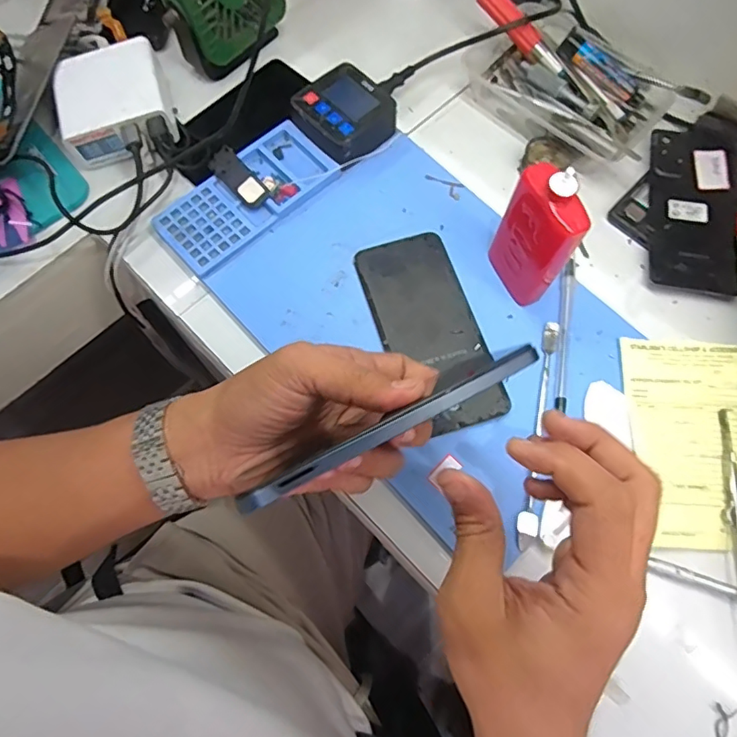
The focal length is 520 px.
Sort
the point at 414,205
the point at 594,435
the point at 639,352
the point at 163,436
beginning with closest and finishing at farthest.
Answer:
the point at 594,435 < the point at 163,436 < the point at 639,352 < the point at 414,205

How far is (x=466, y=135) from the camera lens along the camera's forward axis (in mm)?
474

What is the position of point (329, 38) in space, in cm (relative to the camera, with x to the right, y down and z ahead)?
(-4.0, -33.3, 53.0)

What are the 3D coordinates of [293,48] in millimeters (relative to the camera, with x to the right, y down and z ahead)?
(-74, -313, 513)

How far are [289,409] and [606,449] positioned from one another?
153 millimetres

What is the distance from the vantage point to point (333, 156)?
0.43m

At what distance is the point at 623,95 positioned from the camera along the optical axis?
1.548 feet

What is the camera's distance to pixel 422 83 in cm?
48.6

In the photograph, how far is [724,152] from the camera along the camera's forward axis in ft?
1.49

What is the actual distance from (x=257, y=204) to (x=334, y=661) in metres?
0.43

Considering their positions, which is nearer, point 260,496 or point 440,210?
point 260,496

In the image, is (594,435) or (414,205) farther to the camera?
(414,205)

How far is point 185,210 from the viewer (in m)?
0.42

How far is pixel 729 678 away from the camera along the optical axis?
33.0cm

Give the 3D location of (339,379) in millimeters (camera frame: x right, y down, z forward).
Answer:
(-14, 5, 255)

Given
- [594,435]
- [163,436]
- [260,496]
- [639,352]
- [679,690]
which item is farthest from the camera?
[639,352]

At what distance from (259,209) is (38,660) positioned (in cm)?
33.1

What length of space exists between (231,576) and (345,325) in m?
0.27

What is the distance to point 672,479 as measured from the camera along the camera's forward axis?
367 millimetres

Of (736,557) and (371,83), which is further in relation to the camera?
(371,83)

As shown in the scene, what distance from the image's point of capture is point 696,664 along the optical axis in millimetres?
339

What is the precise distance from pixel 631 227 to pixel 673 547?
256 millimetres

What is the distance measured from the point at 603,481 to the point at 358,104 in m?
0.37
